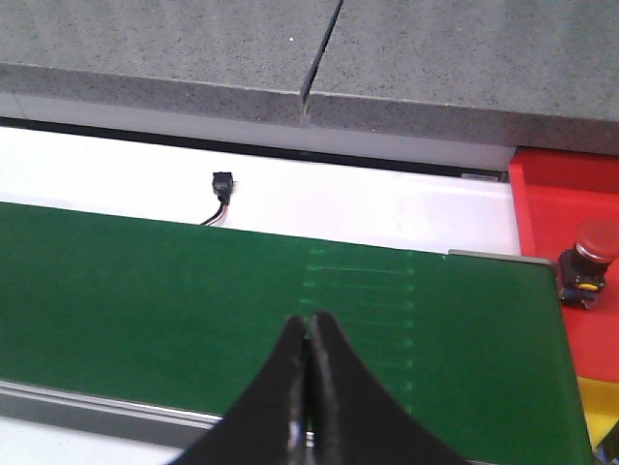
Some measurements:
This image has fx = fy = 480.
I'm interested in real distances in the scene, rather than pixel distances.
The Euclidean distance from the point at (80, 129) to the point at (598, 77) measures 58.9cm.
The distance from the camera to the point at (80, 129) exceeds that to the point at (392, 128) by 10.8cm.
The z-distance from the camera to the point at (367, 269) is 35.8cm.
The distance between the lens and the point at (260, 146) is 56.6cm.
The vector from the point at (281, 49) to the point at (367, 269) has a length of 29.9cm.
